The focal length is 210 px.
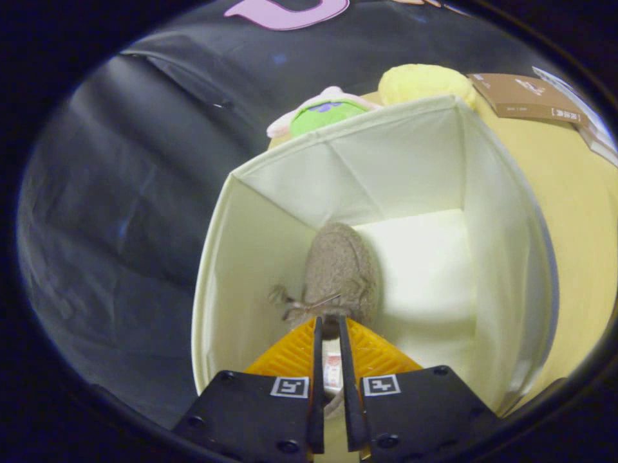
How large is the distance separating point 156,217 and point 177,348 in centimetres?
45.1

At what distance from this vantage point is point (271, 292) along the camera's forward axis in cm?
18.3

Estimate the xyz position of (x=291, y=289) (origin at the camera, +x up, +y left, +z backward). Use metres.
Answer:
(-0.067, 0.019, -0.204)

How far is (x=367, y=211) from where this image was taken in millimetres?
226

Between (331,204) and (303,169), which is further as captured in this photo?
(331,204)

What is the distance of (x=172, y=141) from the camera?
50.9cm

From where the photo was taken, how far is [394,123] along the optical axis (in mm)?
112

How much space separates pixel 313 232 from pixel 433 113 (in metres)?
0.202

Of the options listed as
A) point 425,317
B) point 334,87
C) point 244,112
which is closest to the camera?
point 425,317

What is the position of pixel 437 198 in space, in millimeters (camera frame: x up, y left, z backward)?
(39, -126, -179)

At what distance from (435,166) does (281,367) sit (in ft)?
0.608

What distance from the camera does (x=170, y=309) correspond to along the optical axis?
1.573ft

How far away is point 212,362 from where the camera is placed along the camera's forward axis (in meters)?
0.112

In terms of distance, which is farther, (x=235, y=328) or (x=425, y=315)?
(x=425, y=315)

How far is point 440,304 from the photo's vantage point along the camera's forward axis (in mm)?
170

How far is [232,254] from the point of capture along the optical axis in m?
0.161

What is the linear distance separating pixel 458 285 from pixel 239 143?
0.799 meters

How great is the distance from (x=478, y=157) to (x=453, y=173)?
0.053 m

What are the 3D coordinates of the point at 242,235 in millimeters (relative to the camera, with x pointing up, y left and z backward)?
(-4, 57, -174)

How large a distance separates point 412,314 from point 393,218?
0.126m

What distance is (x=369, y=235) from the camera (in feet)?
0.800

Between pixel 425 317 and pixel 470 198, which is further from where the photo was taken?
pixel 425 317

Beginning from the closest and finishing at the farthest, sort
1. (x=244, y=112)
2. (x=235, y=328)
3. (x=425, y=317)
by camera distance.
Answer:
(x=235, y=328), (x=425, y=317), (x=244, y=112)
